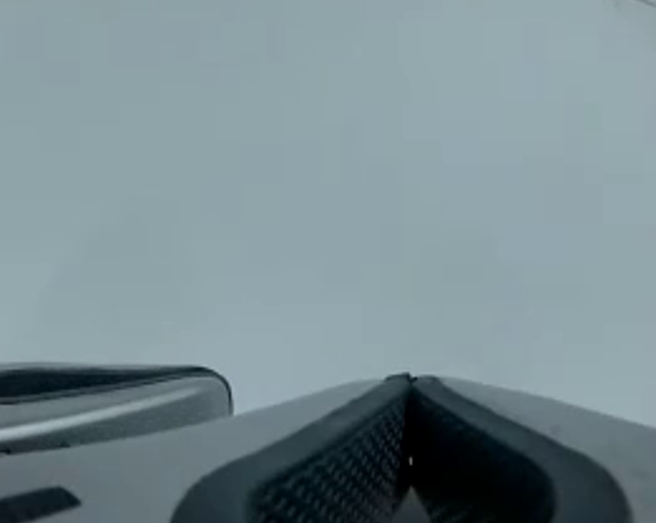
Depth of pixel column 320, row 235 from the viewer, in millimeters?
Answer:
761 mm
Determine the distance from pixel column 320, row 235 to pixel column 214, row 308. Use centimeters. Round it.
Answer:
25 cm
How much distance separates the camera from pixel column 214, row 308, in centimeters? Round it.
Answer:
74 cm
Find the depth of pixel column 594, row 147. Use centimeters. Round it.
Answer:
82 cm
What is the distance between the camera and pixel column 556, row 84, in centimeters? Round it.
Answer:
82 cm
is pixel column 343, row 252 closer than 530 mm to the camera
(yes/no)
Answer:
no
